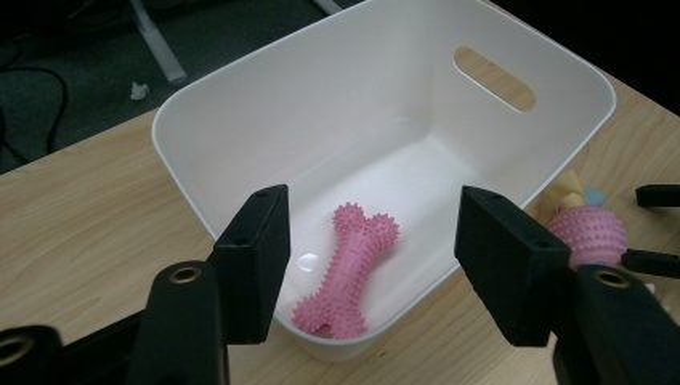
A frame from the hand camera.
Q1. Length of the straight line joining the point at (72, 308) and the point at (18, 37)? Answer in m.
A1. 1.726 metres.

Q2. Guess how far the point at (127, 48) is from the lens. Answer in m.
A2. 1.415 metres.

Q3. What's the range from the camera to the point at (72, 308)? Answer in m.
A3. 0.281 metres.

Q4. Guess how far the point at (348, 66) is from the lens. Answer in m.
A4. 0.299 metres.

